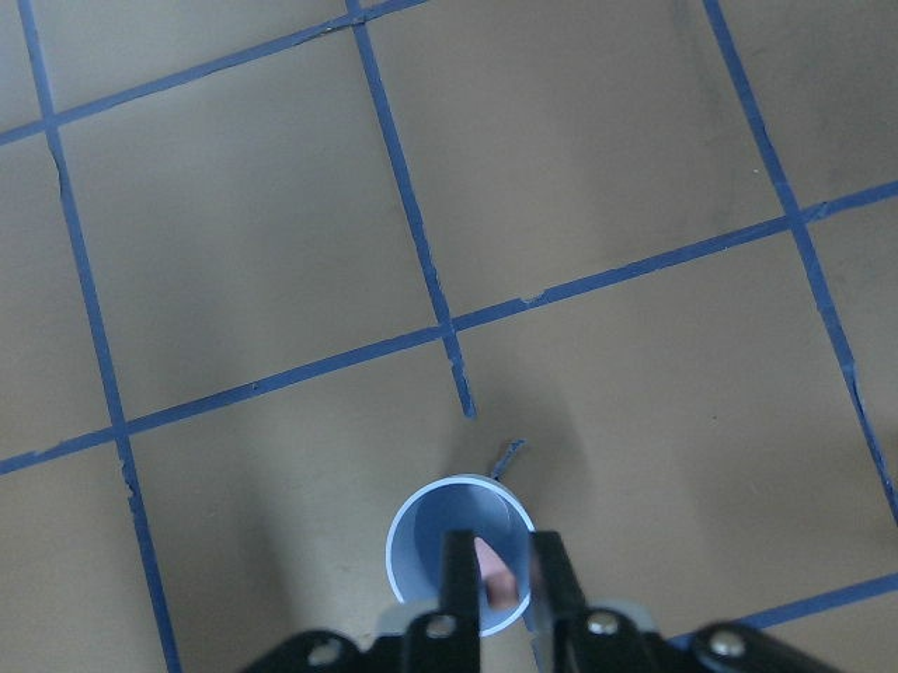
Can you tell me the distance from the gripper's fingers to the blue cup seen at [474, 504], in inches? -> 9.9
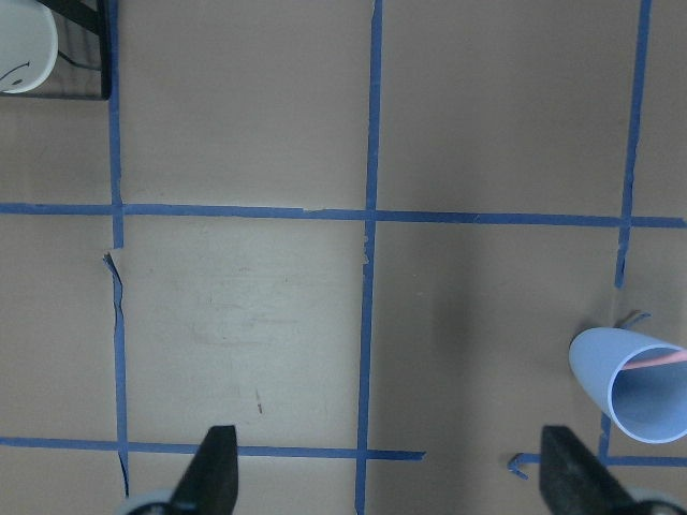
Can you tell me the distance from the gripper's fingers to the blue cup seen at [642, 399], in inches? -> 14.8
